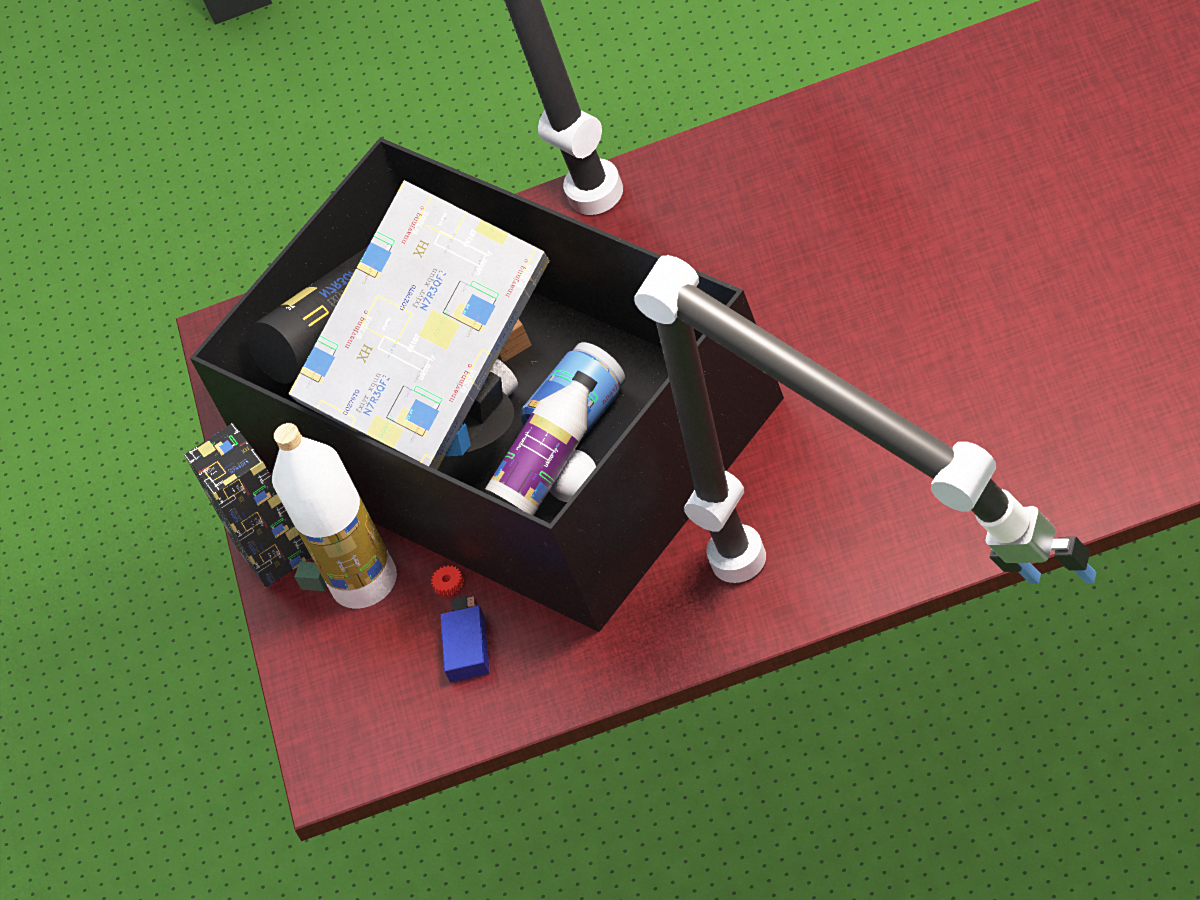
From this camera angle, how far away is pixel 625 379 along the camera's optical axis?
5529mm

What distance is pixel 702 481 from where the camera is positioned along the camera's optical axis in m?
5.140

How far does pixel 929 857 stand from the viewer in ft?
19.812

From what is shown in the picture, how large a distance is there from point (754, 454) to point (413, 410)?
17.38 inches

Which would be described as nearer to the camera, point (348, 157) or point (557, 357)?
point (557, 357)

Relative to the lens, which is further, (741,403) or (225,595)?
(225,595)

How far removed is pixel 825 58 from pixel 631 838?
1484 mm

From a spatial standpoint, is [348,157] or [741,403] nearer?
[741,403]

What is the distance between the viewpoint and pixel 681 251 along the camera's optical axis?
563.9 cm

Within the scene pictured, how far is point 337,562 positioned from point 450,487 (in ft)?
0.672

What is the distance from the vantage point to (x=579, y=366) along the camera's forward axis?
17.885 feet

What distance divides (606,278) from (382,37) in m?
1.925

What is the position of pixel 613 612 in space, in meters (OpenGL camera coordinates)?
(0.017, -0.200, -5.309)

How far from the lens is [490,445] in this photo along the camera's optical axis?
5522 mm

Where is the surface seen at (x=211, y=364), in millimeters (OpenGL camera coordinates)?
(-490, 108, -5436)

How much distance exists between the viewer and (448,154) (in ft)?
23.309

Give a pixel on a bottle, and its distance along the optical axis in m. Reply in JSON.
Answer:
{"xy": [543, 446], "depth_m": 5.323}

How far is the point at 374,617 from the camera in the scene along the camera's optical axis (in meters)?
5.407
